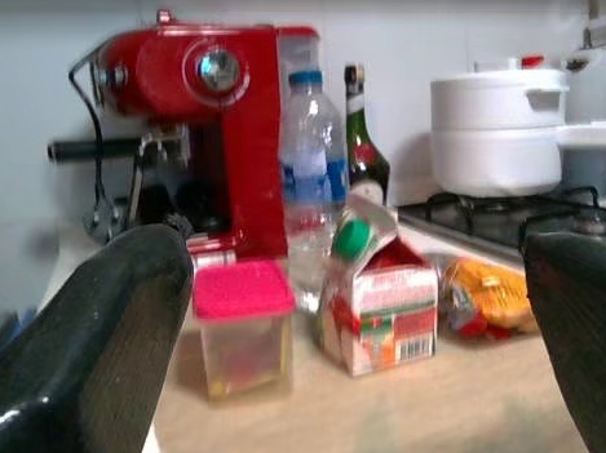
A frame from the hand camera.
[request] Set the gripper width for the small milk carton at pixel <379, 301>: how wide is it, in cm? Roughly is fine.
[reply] 8
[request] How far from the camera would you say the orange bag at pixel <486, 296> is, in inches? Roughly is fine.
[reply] 15
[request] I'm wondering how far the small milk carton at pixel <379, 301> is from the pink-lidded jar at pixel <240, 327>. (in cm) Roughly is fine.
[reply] 10
